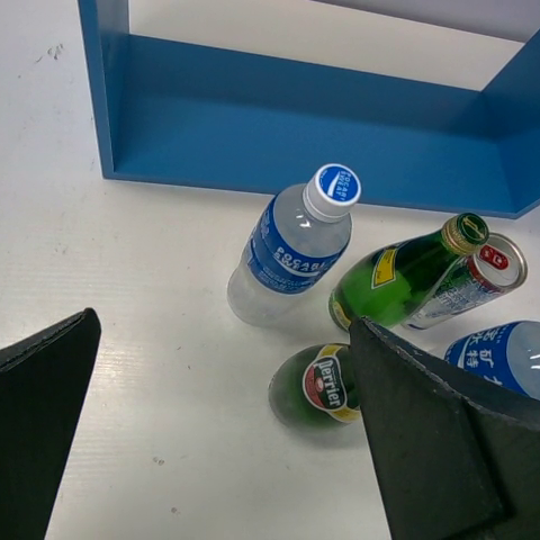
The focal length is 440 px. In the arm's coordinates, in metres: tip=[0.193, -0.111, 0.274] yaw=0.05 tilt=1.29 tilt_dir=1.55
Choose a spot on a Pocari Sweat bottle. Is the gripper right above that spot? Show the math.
Pocari Sweat bottle: pixel (532, 359)
Going straight down, the gripper lands at: (163, 406)
Error right in the picture ≈ 0.223 m
Error up in the picture ≈ 0.019 m
Picture right, in the arm's axes = (cos(yaw), sin(yaw)) = (cos(0.05), sin(0.05)) = (0.999, 0.050)
Picture up, in the arm's axes = (-sin(yaw), cos(yaw)) = (-0.050, 0.999)
Move = error right × picture right + error up × picture up = 0.223 × (0.999, 0.050) + 0.019 × (-0.050, 0.999) = (0.222, 0.030) m
Target = tip + move = (0.193, -0.111) + (0.222, 0.030) = (0.415, -0.081) m
Distance to move = √(0.222² + 0.030²) = 0.224 m
Lined up (within 0.02 m)? 0.224 ≥ 0.02, so no
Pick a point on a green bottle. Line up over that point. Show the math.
Green bottle: pixel (313, 394)
Going straight down, the gripper lands at: (163, 406)
Error right in the picture ≈ 0.097 m
Error up in the picture ≈ 0.001 m
Picture right, in the arm's axes = (cos(yaw), sin(yaw)) = (cos(0.05), sin(0.05)) = (0.999, 0.050)
Picture up, in the arm's axes = (-sin(yaw), cos(yaw)) = (-0.050, 0.999)
Move = error right × picture right + error up × picture up = 0.097 × (0.999, 0.050) + 0.001 × (-0.050, 0.999) = (0.097, 0.006) m
Target = tip + move = (0.193, -0.111) + (0.097, 0.006) = (0.290, -0.105) m
Distance to move = √(0.097² + 0.006²) = 0.097 m
Already lined up (within 0.02 m)? 0.097 ≥ 0.02, so no
